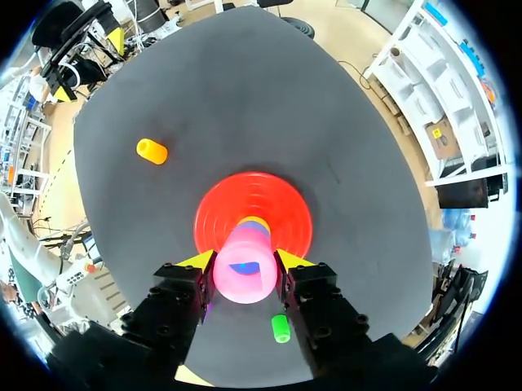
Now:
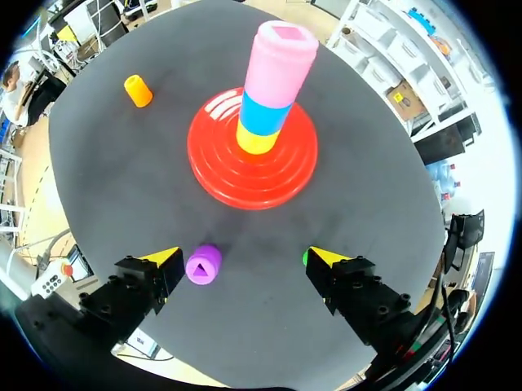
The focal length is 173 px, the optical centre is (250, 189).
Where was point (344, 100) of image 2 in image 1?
[365, 183]
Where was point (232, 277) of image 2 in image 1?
[218, 318]
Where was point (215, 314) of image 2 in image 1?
[202, 334]
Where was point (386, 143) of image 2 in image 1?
[393, 232]
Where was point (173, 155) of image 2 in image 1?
[184, 226]
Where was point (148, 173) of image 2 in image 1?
[163, 234]
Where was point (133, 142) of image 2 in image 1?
[150, 200]
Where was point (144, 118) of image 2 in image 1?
[160, 179]
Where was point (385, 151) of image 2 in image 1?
[388, 241]
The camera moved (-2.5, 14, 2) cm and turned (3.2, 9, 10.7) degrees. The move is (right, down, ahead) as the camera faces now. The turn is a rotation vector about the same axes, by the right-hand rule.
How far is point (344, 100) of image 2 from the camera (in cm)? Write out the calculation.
Same point in image 1: (365, 183)
Lens distortion: too large to triangulate
Depth by eye ≈ 25.8 cm
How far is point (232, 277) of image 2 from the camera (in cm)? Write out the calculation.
Same point in image 1: (218, 318)
Lens distortion: too large to triangulate
Depth by eye ≈ 20.0 cm
